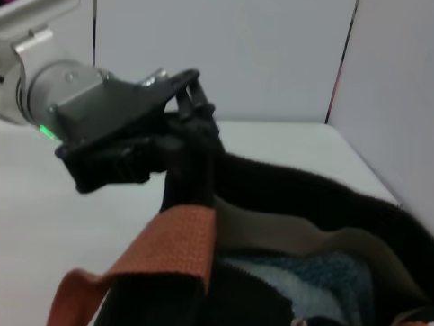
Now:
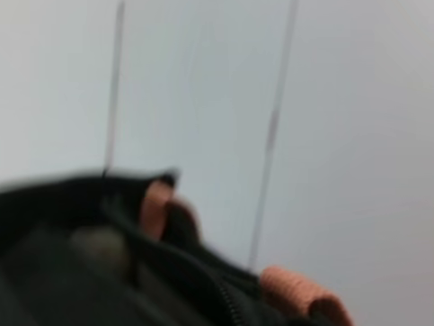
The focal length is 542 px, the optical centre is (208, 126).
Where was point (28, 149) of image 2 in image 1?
[253, 92]
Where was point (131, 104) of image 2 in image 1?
[364, 62]
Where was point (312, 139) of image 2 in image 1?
out of view
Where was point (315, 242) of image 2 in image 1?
out of view
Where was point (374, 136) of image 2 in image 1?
out of view
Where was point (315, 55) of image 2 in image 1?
out of view
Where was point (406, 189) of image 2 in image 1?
out of view
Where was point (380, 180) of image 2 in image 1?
out of view
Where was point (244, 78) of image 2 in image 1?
out of view
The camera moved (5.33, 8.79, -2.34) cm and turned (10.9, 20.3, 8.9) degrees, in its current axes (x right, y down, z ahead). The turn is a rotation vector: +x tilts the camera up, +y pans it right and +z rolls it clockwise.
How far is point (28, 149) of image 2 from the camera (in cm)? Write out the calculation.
Same point in image 1: (253, 92)
Lens distortion: small
With the camera's turn undone = (253, 92) rotated by (-10.9, -20.3, -8.9) degrees = (59, 206)
Disparity in y = 206 − 149 = 57 px
Pixels from centre = 206 − 126 = 80 px
Depth = (focal length × move down − pixels from centre × move ahead) ÷ disparity = (542 × 8.79 − 80 × (-2.34)) ÷ 57 = (4764.18 − (-187.2)) ÷ 57 = 4951.38 ÷ 57 = 86.9 cm
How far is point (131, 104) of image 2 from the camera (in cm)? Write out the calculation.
Same point in image 1: (364, 62)
Lens distortion: small
With the camera's turn undone = (364, 62) rotated by (-10.9, -20.3, -8.9) degrees = (164, 159)
Disparity in y = 159 − 104 = 55 px
Pixels from centre = 159 − 126 = 33 px
Depth = (focal length × move down − pixels from centre × move ahead) ÷ disparity = (542 × 8.79 − 33 × (-2.34)) ÷ 55 = (4764.18 − (-77.22)) ÷ 55 = 4841.4 ÷ 55 = 88.0 cm
